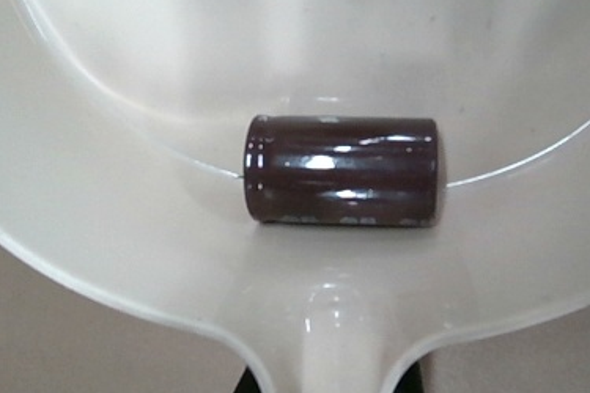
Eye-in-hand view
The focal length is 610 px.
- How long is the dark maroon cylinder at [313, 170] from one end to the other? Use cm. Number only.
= 5.1
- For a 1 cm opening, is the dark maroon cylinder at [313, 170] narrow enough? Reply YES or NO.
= NO
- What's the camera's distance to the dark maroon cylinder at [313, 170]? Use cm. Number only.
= 15.9
